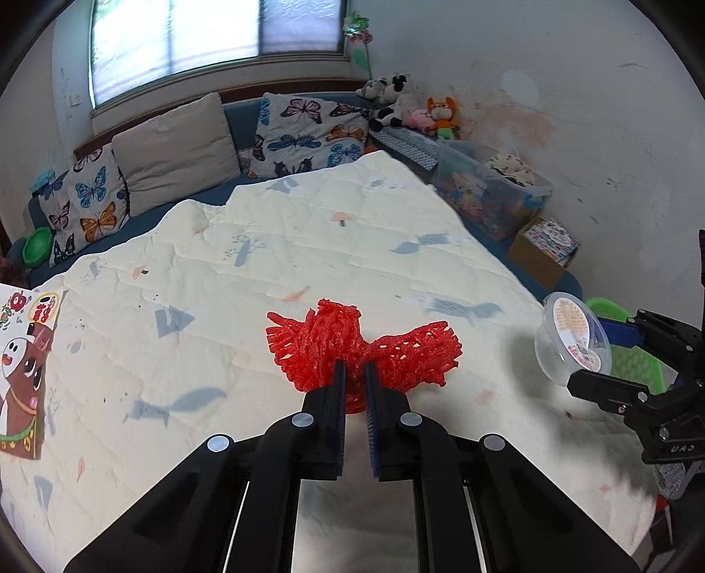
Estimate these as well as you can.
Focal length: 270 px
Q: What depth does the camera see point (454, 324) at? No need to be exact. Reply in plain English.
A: In this image, the depth of point (454, 324) is roughly 24 centimeters.
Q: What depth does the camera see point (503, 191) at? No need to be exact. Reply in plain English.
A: In this image, the depth of point (503, 191) is roughly 75 centimeters.
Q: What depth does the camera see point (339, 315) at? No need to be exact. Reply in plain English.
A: In this image, the depth of point (339, 315) is roughly 14 centimeters.
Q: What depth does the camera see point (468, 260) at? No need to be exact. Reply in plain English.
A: In this image, the depth of point (468, 260) is roughly 31 centimeters.
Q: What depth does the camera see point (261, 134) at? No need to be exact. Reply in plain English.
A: In this image, the depth of point (261, 134) is roughly 112 centimeters.
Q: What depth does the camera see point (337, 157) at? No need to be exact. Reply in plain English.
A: In this image, the depth of point (337, 157) is roughly 117 centimeters.
